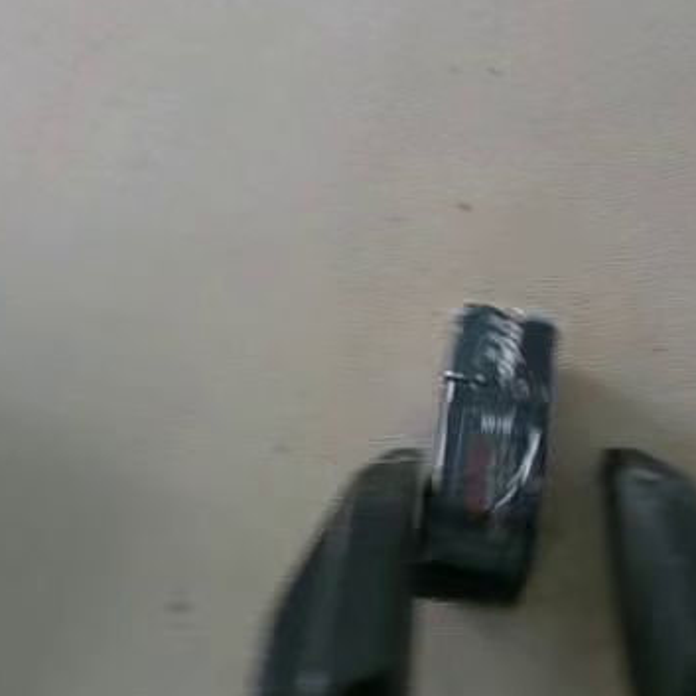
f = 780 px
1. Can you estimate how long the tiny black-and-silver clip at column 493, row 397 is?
4.1 cm.
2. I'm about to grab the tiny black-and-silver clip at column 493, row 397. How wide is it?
1.5 cm.
